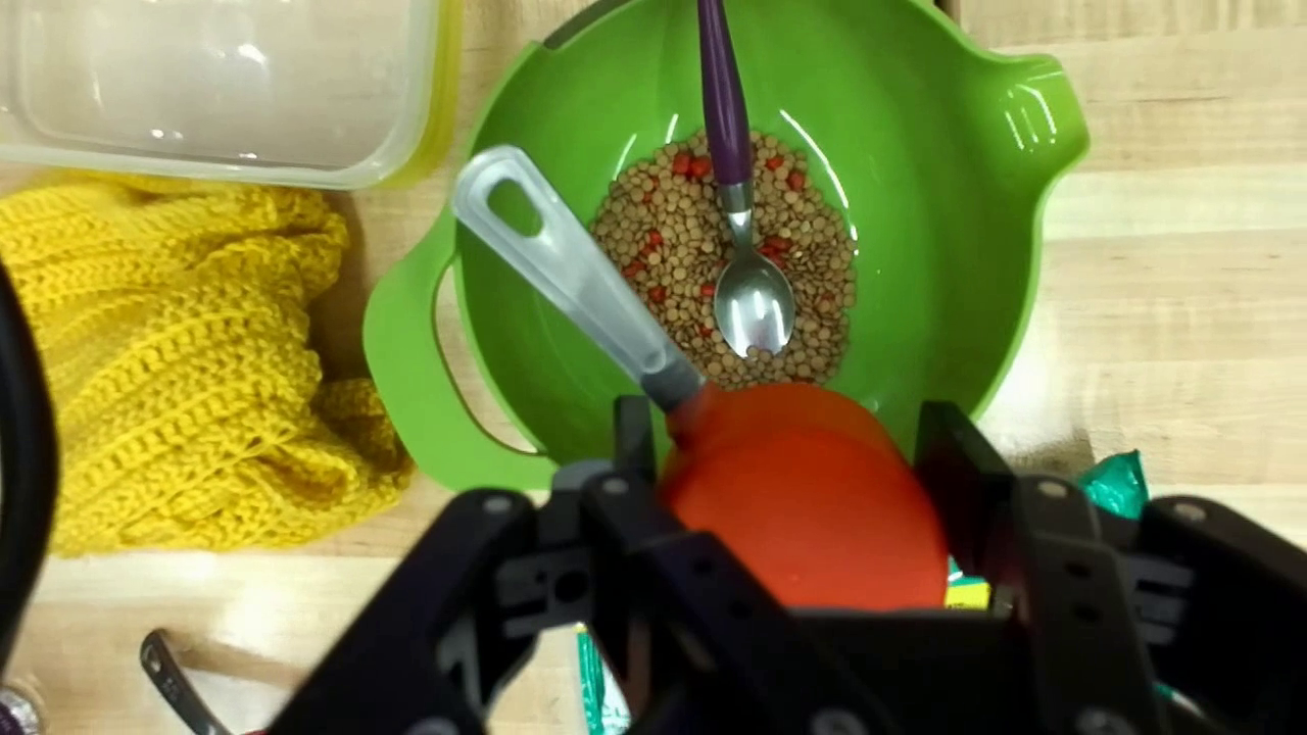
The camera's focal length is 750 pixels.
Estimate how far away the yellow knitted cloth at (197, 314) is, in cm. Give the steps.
True size ≈ 14.7 cm
Opposite edges: (174, 181), (238, 549)
Size in the image = √((238 − 174)² + (549 − 181)²) = 374 px
Depth = focal length × true size / size in the image = 750 × 14.7 / 374 = 29.5 cm
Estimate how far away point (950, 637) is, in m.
0.093
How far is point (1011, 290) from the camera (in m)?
0.239
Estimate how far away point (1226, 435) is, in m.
0.314
